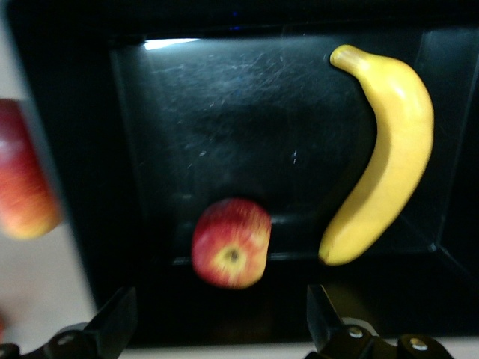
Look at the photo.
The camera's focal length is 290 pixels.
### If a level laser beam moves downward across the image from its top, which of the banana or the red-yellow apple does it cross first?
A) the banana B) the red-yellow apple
A

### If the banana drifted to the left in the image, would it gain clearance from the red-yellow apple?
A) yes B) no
B

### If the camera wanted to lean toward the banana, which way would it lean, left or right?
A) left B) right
B

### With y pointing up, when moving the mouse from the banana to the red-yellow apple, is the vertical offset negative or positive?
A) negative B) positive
A

